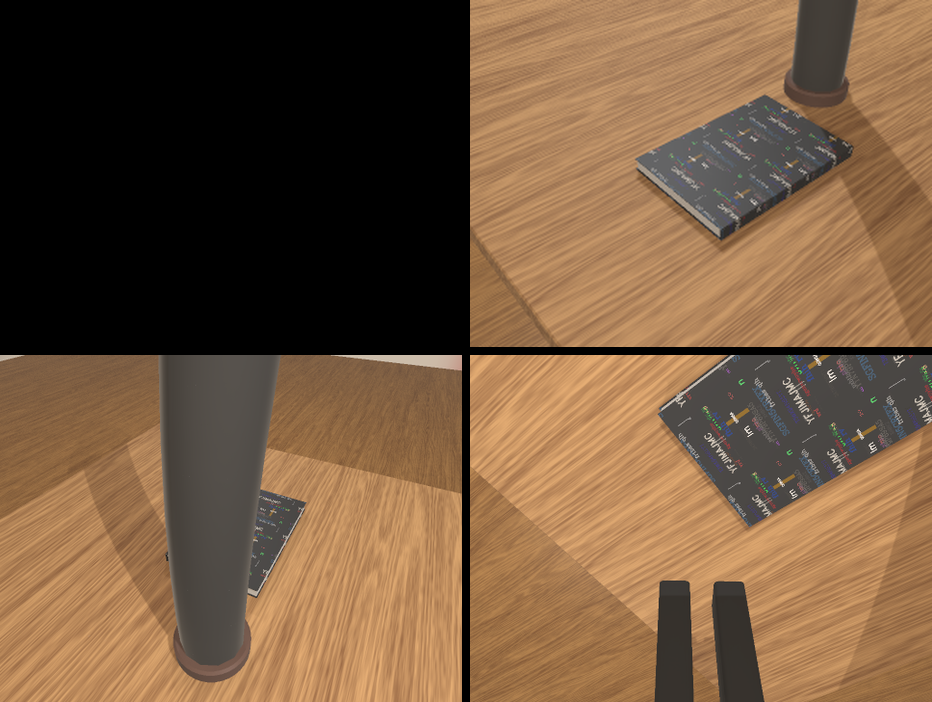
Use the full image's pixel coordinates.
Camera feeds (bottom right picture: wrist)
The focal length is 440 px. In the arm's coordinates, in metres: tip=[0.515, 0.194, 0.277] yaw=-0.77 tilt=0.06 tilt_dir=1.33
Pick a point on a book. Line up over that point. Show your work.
Book: pixel (804, 419)
Going straight down, the gripper lands at: (695, 367)
Offset right in the picture ≈ 0.096 m
Offset up in the picture ≈ -0.037 m
Picture right, in the arm's axes = (cos(yaw), sin(yaw)) = (cos(-0.77), sin(-0.77)) = (0.718, -0.696)
Picture up, in the arm's axes = (-sin(yaw), cos(yaw)) = (0.696, 0.718)
Move = offset right * picture right + offset up * picture up = 0.096 * (0.718, -0.696) + (-0.037) * (0.696, 0.718) = (0.043, -0.093) m
Target = tip + move = (0.515, 0.194) + (0.043, -0.093) = (0.558, 0.101) m
Length of the move = sqrt(0.043^2 + (-0.093)^2) = 0.102 m
Lined up already (within 0.02 m)? 0.102 >= 0.02, so no
